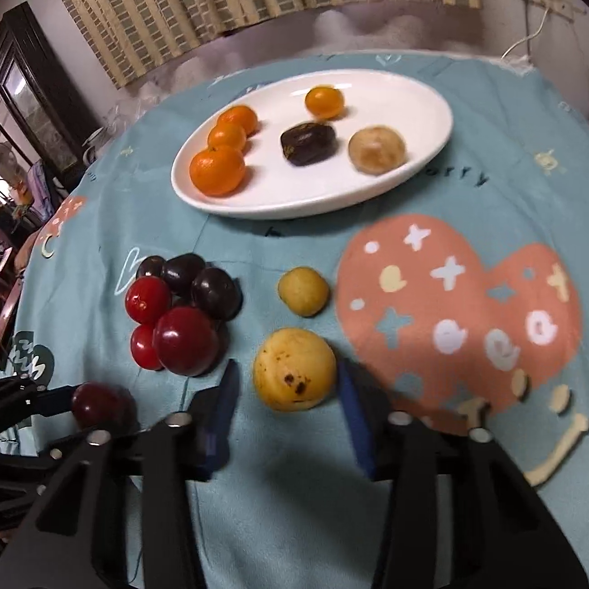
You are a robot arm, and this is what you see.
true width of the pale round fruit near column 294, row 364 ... 1.4 inches.
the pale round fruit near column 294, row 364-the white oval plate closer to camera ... The pale round fruit.
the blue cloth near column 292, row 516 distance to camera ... 4.0 inches.
